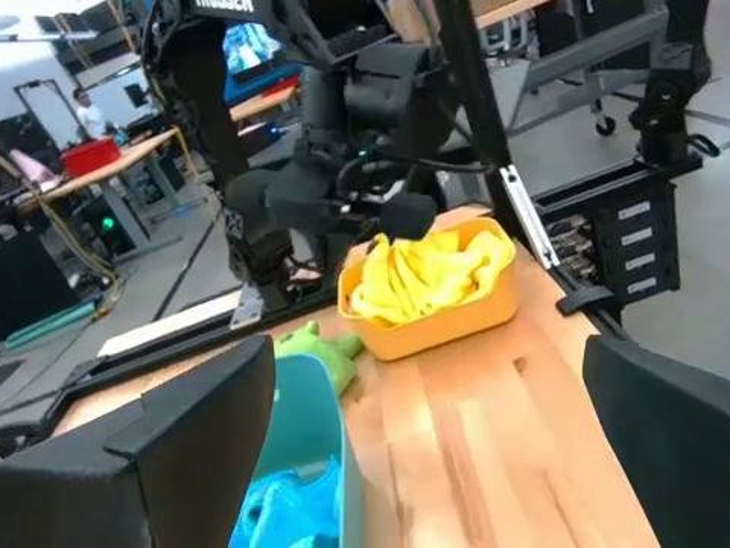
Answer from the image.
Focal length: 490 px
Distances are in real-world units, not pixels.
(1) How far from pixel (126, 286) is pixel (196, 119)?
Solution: Around 4068 millimeters.
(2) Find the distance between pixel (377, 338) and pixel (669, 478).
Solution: I'd say 477 millimeters.
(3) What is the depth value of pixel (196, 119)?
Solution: 581 millimeters or so.
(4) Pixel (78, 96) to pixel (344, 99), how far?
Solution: Just about 5595 millimeters.
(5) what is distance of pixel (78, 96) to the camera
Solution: About 4949 millimeters.
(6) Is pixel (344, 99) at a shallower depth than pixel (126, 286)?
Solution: Yes.
